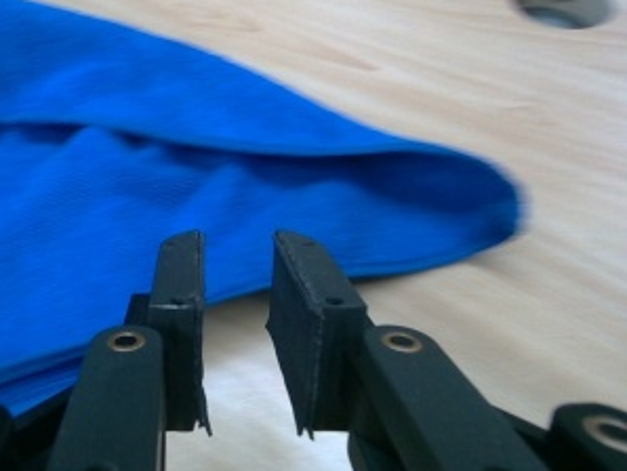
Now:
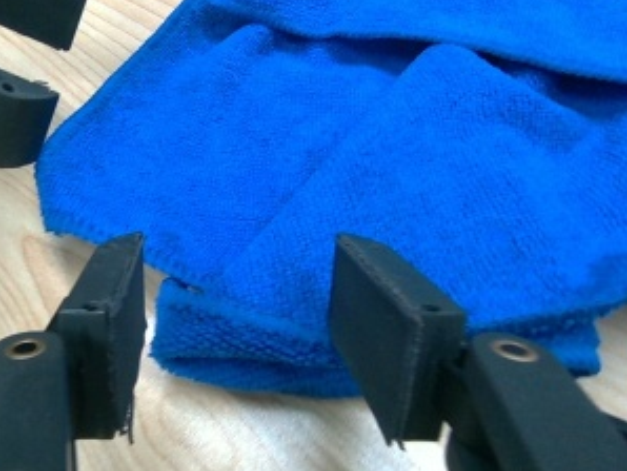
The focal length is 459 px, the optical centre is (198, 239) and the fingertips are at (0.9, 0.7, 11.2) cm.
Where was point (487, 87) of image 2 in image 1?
[111, 165]
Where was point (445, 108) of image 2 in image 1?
[72, 189]
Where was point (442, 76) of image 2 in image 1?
[78, 160]
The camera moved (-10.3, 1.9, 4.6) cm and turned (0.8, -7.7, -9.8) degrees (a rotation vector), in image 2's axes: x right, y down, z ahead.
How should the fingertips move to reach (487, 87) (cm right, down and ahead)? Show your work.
Match in image 1: (111, 165)
Lens distortion: small
Corrected for the turn = (111, 165) rotated by (-0.8, 7.7, 9.8) degrees = (187, 164)
Shift in x = 187 - 487 = -300 px
Pixels from centre = 187 - 198 = -11 px
Depth = (focal length * move right - pixels from centre * move ahead) / shift = (459 * (-10.3) - (-11) * 4.6) / (-300) = (-4727.7 - (-50.6)) / (-300) = -4677.1 / (-300) = 15.6 cm
Right of the camera = (x - centre x) * depth / focal length = (487 - 198) * 15.6 / 459 = 9.8 cm
Down from the camera = (y - centre y) * depth / focal length = (87 - 239) * 15.6 / 459 = -5.2 cm
Offset = (right, down, depth) - fingertips = (9.8, -5.2, 15.6) - (0.9, 0.7, 11.2) = (8.9, -5.9, 4.4) cm
Between the fingers? no
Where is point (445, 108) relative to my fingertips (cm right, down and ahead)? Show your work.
Match in image 1: (72, 189)
Lens distortion: small
Corrected for the turn = (72, 189) rotated by (-0.8, 7.7, 9.8) degrees = (146, 182)
Shift in x = 146 - 445 = -299 px
Pixels from centre = 146 - 198 = -52 px
Depth = (focal length * move right - pixels from centre * move ahead) / shift = (459 * (-10.3) - (-52) * 4.6) / (-299) = (-4727.7 - (-239.2)) / (-299) = -4488.5 / (-299) = 15.0 cm
Right of the camera = (x - centre x) * depth / focal length = (445 - 198) * 15.0 / 459 = 8.1 cm
Down from the camera = (y - centre y) * depth / focal length = (108 - 239) * 15.0 / 459 = -4.3 cm
Offset = (right, down, depth) - fingertips = (8.1, -4.3, 15.0) - (0.9, 0.7, 11.2) = (7.2, -5.0, 3.8) cm
Between the fingers? no
